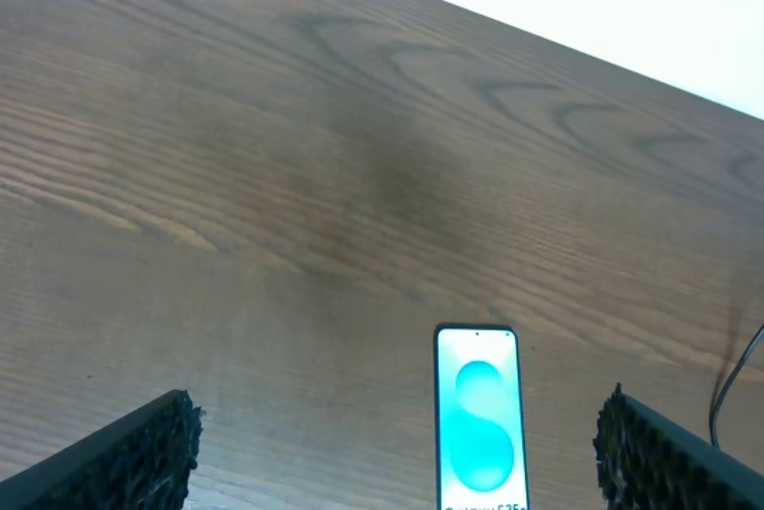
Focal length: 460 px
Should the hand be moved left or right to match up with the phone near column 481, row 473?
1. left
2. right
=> 2
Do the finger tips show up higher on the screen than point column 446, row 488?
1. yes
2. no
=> 1
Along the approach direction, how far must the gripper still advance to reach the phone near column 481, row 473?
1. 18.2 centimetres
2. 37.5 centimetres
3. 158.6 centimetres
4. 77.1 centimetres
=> 1
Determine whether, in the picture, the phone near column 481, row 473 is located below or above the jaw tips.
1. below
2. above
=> 1
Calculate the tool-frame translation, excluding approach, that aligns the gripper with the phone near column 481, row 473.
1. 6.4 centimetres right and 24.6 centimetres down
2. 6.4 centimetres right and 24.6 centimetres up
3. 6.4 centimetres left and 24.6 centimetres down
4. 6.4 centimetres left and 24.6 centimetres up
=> 1
